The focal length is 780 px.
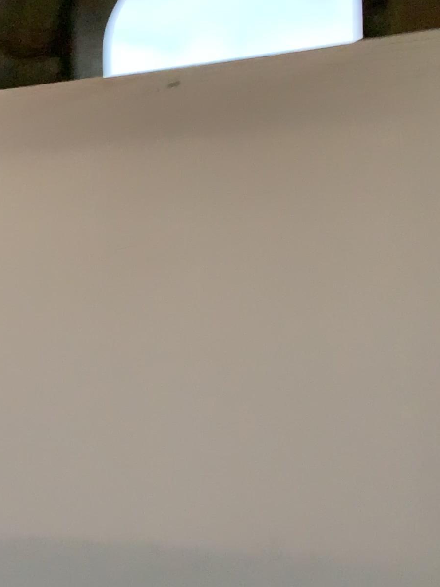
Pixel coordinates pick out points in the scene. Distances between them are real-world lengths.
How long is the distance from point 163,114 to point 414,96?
51cm

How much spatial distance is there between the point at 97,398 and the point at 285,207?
1.87 feet

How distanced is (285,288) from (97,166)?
1.61 feet

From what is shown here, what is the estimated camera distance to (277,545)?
1.54 meters

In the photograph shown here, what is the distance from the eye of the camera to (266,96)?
5.06 feet

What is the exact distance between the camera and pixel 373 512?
1.47 metres

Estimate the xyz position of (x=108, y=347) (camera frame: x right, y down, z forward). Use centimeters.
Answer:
(-24, 11, 166)

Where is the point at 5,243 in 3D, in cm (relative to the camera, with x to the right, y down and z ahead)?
(-48, -11, 174)

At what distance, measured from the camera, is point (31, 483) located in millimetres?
1724

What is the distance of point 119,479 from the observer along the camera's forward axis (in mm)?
1653

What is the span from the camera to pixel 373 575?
1.47m

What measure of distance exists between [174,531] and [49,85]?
39.1 inches

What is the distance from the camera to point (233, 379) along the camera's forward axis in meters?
1.57

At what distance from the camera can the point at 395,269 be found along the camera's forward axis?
1.46 meters

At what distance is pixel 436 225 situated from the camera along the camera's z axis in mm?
1435

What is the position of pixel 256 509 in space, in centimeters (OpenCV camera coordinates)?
(7, 42, 155)

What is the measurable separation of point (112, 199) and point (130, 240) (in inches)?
3.8

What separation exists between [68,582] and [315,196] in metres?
0.97
